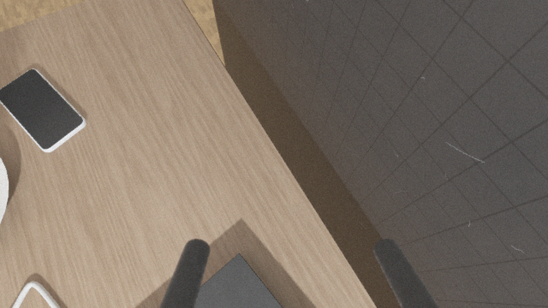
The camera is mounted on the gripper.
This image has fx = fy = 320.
- Nearer to camera: the point at (264, 120), or the phone @ (41, 110)?
- The phone @ (41, 110)
- How far away does the point at (267, 245) sit from the point where this was shot? [cm]
- 43.9 centimetres
- Check whether the distance from the camera to the point at (323, 50) exceeds 60 centimetres.
- No
